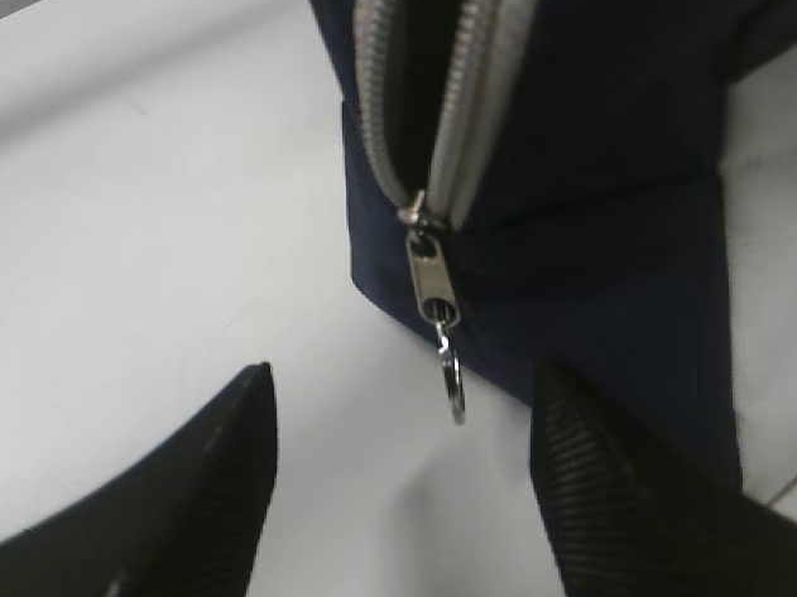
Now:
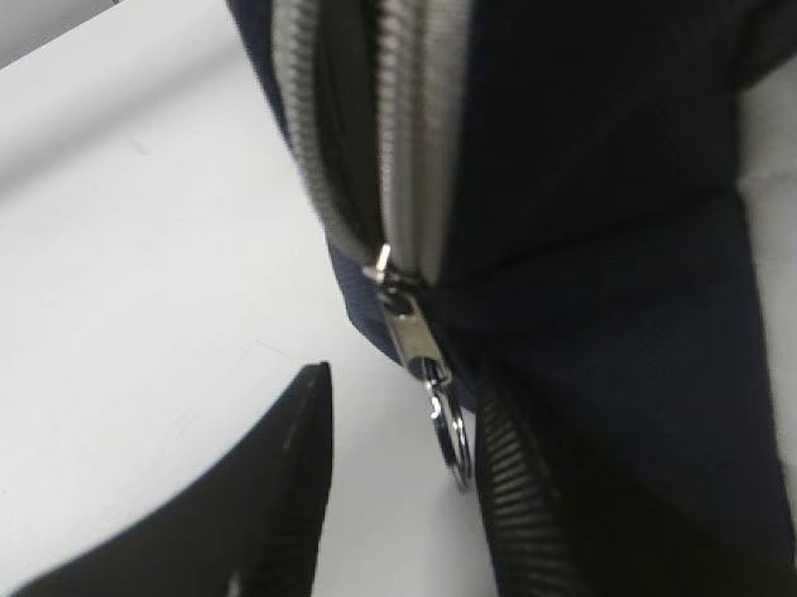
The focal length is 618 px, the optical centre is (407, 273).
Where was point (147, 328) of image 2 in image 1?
[148, 281]
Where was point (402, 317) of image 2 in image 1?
[425, 259]
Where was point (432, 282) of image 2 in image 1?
[457, 227]
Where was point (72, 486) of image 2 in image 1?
[74, 421]
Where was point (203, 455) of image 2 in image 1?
[204, 397]
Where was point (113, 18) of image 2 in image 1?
out of view
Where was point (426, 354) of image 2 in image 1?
[440, 295]
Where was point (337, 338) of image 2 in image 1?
[335, 300]
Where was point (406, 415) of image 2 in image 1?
[398, 371]
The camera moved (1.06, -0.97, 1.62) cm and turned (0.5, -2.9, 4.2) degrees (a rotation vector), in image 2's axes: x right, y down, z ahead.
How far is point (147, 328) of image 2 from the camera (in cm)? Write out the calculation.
In image 1: (148, 281)
Lens distortion: small
With the camera's turn undone = (148, 281) rotated by (-0.5, 2.9, -4.2) degrees = (185, 304)
Disparity in x = 185 - 147 = 38 px
Pixels from centre = 185 - 407 = -222 px
Depth = (focal length · move right - pixels from centre · move ahead) / disparity = (618 · 1.06 - (-222) · 1.62) / 38 = (655.08 - (-359.64)) / 38 = 1014.72 / 38 = 26.7 cm
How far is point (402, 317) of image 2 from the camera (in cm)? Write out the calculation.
In image 1: (425, 259)
Lens distortion: small
With the camera's turn undone = (425, 259) rotated by (-0.5, 2.9, -4.2) degrees = (455, 262)
Disparity in y = 262 - 317 = -55 px
Pixels from centre = 262 - 273 = -11 px
Depth = (focal length · move down - pixels from centre · move ahead) / disparity = (618 · (-0.97) - (-11) · 1.62) / (-55) = (-599.46 - (-17.82)) / (-55) = -581.64 / (-55) = 10.6 cm
